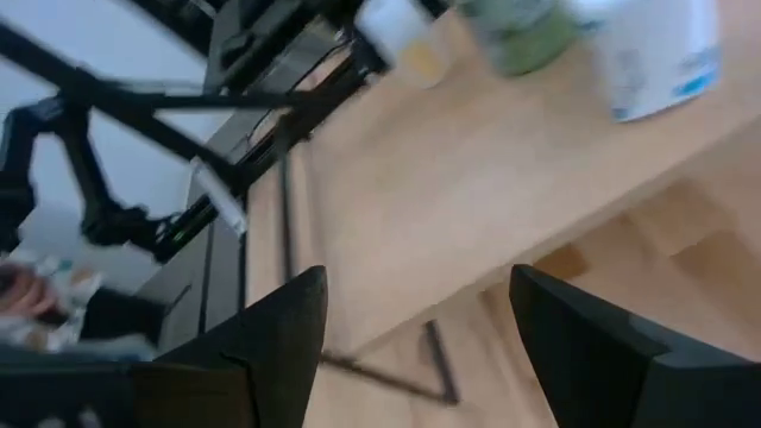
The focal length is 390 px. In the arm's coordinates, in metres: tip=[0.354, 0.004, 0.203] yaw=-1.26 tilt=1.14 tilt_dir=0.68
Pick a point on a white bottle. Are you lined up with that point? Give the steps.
White bottle: at (651, 36)
Spot straight below the gripper: (516, 341)
Error right in the image ≈ 0.081 m
Error up in the image ≈ 0.074 m
Image right, in the arm's axes = (cos(yaw), sin(yaw)) = (cos(-1.26), sin(-1.26)) = (0.306, -0.952)
Image up, in the arm's axes = (-sin(yaw), cos(yaw)) = (0.952, 0.306)
Move = error right * image right + error up * image up = 0.081 * (0.306, -0.952) + 0.074 * (0.952, 0.306) = (0.095, -0.054) m
Target = tip + move = (0.354, 0.004) + (0.095, -0.054) = (0.449, -0.050) m
Length of the move = sqrt(0.095^2 + (-0.054)^2) = 0.109 m
Lined up (within 0.02 m)? 0.109 >= 0.02, so no
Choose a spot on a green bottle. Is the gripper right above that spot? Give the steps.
Green bottle: at (524, 30)
Spot straight below the gripper: (516, 341)
Error right in the image ≈ 0.047 m
Error up in the image ≈ 0.133 m
Image right, in the arm's axes = (cos(yaw), sin(yaw)) = (cos(-1.26), sin(-1.26)) = (0.306, -0.952)
Image up, in the arm's axes = (-sin(yaw), cos(yaw)) = (0.952, 0.306)
Move = error right * image right + error up * image up = 0.047 * (0.306, -0.952) + 0.133 * (0.952, 0.306) = (0.141, -0.004) m
Target = tip + move = (0.354, 0.004) + (0.141, -0.004) = (0.495, 0.000) m
Length of the move = sqrt(0.141^2 + (-0.004)^2) = 0.141 m
Lined up (within 0.02 m)? 0.141 >= 0.02, so no
